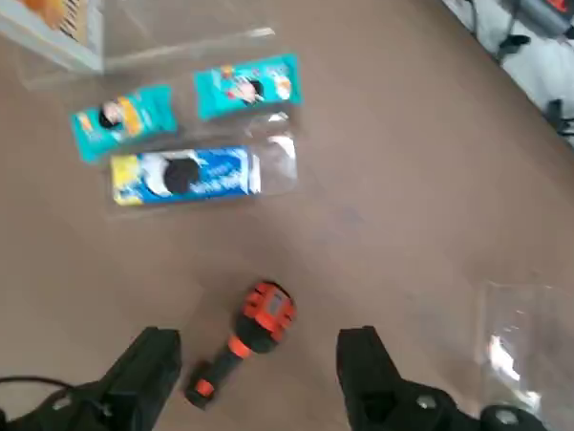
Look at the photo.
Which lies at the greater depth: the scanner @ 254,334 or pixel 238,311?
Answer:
My answer is pixel 238,311.
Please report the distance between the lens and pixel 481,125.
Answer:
Its depth is about 53.8 cm.
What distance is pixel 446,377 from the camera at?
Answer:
That's 56.9 cm.
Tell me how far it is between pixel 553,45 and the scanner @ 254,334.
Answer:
Straight line: 58.0 cm.
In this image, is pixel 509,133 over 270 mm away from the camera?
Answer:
yes
